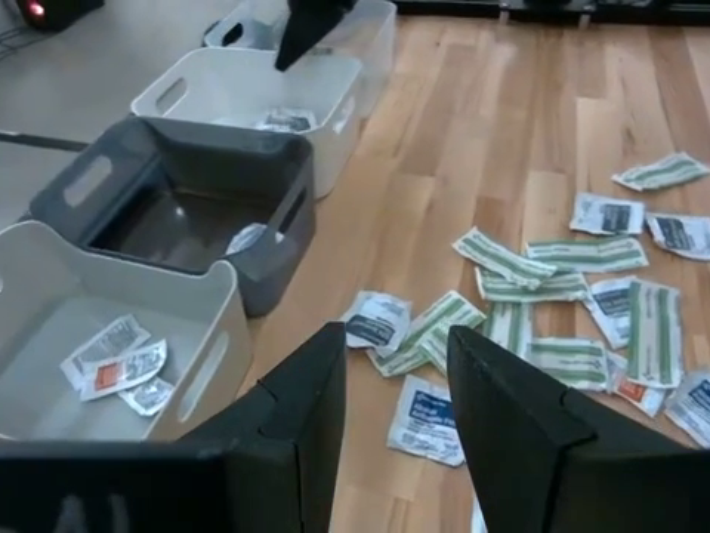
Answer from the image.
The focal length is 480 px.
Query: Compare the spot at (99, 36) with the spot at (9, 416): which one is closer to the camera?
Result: The spot at (9, 416).
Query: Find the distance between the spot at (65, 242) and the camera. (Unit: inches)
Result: About 13.9 inches.
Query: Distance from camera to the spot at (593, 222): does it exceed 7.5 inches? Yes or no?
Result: Yes.
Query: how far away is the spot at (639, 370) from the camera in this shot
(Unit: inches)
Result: About 12.4 inches.
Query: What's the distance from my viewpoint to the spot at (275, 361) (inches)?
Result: About 13.6 inches.
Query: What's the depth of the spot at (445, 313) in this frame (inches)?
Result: About 14.0 inches.
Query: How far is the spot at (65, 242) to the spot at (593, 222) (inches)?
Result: About 16.6 inches.
